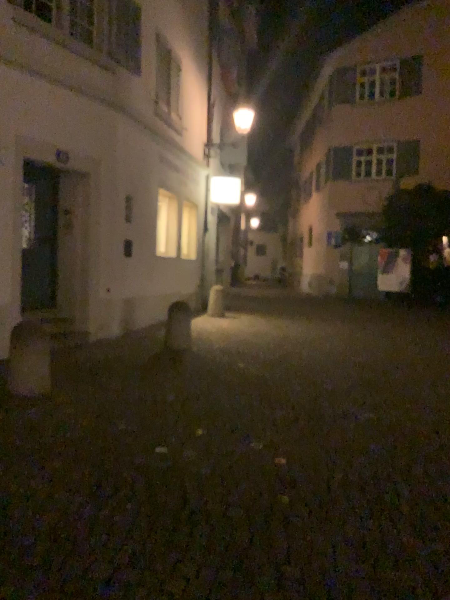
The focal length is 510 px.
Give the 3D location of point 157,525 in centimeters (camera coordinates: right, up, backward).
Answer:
(-36, -124, -273)

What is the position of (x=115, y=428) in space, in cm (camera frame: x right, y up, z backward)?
(-87, -107, -403)

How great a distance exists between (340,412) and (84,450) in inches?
95.3

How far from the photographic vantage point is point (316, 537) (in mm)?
2699

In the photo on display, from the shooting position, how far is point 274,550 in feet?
8.34

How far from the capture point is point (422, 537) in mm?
2768

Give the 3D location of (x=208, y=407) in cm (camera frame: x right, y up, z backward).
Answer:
(-14, -106, -471)

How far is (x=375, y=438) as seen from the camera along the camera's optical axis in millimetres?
4203

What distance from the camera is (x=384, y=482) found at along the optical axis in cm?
338

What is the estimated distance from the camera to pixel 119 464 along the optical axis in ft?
11.2

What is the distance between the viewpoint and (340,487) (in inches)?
129

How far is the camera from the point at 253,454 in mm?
3715

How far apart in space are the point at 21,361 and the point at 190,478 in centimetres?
229

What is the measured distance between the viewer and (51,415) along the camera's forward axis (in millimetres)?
4219
